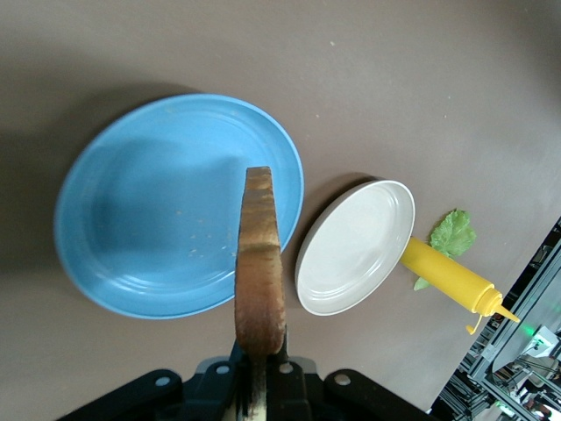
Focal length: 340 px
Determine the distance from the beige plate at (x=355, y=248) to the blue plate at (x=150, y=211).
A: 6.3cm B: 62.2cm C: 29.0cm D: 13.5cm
C

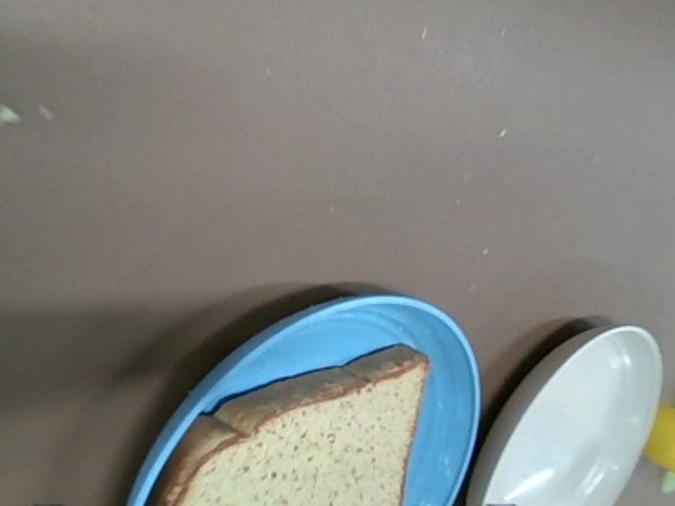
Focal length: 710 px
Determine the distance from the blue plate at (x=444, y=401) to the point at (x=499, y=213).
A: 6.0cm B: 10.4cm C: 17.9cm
B

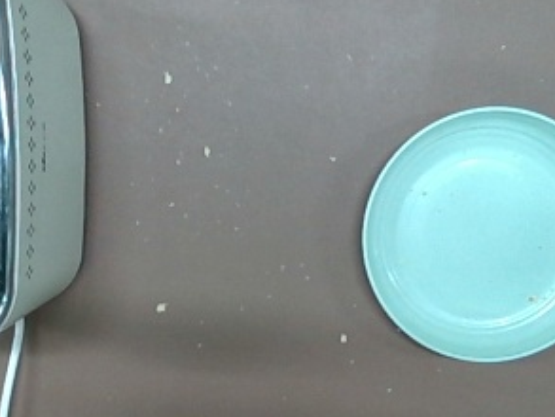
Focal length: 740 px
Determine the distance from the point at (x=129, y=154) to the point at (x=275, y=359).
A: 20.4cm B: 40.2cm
A

